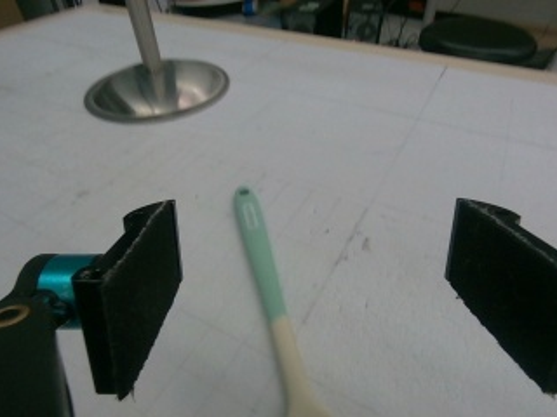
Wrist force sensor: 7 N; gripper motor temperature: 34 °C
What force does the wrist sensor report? The wrist sensor reports a force of 7 N.
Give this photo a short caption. A green and cream utensil lies on a white table between two black gripper jaws.
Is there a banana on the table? No, there is no banana on the table.
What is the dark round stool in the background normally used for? It is normally used for sitting on.
Depth reading at the spatula seen at column 268, row 287? Roughly 7.9 inches.
How far apart are the spot at pixel column 328, row 35 and the spot at pixel column 408, row 258 in real space, point to point? I'd say 70.8 inches.
Between the spot at pixel column 166, row 190 and the spot at pixel column 472, row 348, which is further from where the shot was taken? The spot at pixel column 166, row 190, by depth.
What is the distance between the spot at pixel column 261, row 139 and the spatula seen at column 268, row 287, measured point to point? I get 5.9 inches.
